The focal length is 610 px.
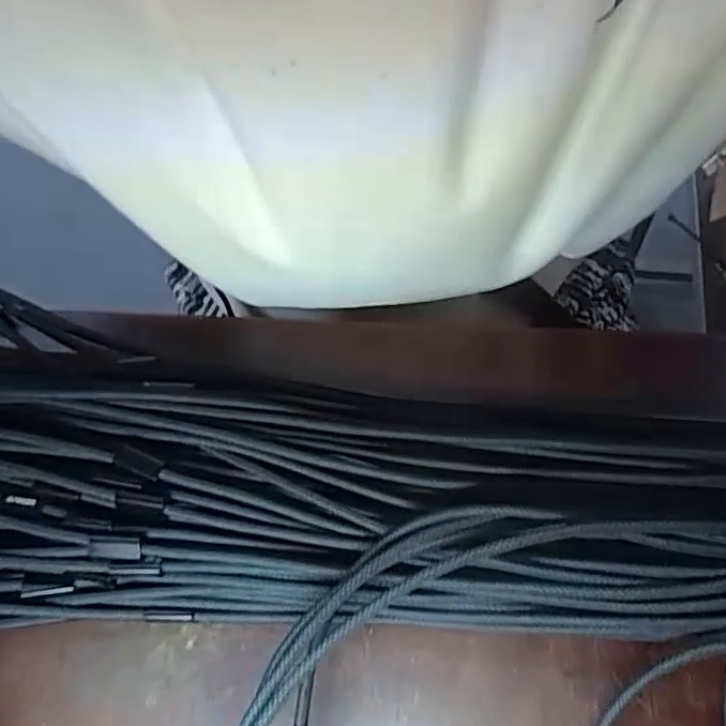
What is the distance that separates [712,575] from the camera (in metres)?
0.19

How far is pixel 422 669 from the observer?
0.21m

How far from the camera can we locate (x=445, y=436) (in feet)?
0.86

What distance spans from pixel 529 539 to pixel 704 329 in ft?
2.22

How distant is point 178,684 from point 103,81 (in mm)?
206

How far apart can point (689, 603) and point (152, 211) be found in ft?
0.77

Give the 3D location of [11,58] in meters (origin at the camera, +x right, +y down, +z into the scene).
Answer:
(-0.100, -0.084, 0.201)

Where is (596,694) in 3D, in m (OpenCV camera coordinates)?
(0.087, 0.123, 0.203)

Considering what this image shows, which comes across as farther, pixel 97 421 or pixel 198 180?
pixel 97 421

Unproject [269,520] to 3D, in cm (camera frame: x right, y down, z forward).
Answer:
(-3.6, 6.2, 23.0)

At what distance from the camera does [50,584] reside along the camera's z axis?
0.23 m

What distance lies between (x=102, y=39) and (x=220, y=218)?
6.1 cm

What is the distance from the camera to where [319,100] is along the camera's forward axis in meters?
0.18

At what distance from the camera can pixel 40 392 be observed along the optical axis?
25.7 centimetres

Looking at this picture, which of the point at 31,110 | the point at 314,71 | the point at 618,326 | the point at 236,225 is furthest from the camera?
the point at 618,326

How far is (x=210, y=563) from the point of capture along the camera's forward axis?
0.743ft

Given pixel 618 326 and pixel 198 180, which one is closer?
pixel 198 180

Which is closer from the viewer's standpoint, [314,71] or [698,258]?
[314,71]

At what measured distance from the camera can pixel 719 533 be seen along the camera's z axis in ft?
0.64

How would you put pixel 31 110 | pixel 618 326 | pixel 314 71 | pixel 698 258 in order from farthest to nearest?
pixel 698 258 → pixel 618 326 → pixel 31 110 → pixel 314 71

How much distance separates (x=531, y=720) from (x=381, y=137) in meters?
0.20

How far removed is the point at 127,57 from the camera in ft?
0.65
